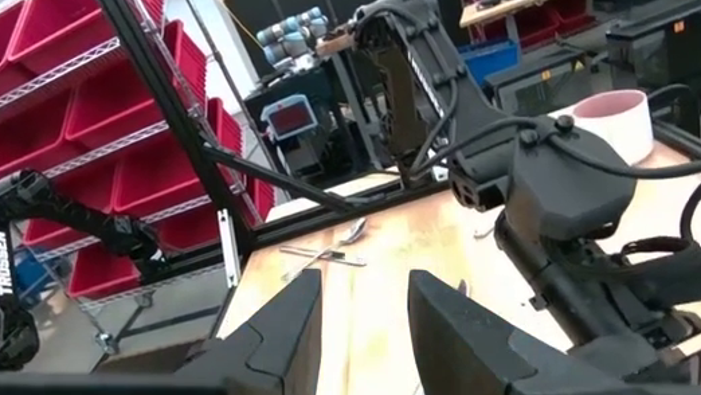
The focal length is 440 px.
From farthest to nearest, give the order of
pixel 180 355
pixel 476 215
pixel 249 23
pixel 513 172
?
pixel 249 23 → pixel 180 355 → pixel 476 215 → pixel 513 172

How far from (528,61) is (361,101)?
3.561ft

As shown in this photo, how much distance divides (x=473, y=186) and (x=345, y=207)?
0.51 m

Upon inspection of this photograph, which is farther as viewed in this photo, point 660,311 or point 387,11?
point 387,11

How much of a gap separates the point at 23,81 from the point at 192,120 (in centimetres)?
148.5

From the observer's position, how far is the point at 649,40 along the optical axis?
7.454 ft

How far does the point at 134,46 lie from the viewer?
710 millimetres

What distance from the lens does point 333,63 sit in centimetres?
305.5

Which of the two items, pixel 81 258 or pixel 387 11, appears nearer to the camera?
pixel 387 11

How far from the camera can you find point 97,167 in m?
1.98

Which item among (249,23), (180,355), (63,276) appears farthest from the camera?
(249,23)

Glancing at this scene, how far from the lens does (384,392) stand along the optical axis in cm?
45.6

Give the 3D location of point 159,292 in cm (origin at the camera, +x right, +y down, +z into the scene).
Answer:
(-139.3, 68.9, 305.2)

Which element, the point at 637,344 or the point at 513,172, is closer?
the point at 637,344

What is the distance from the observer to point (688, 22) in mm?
2257

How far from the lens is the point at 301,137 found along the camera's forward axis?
3181mm

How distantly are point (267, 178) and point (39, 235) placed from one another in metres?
1.86

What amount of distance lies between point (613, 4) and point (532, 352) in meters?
3.92

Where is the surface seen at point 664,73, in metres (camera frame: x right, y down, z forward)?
(1.630, -0.646, 2.360)

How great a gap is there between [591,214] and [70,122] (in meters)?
2.05

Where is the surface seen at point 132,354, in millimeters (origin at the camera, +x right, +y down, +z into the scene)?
(-1272, 912, 2417)

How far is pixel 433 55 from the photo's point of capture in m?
0.41

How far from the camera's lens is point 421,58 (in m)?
0.41
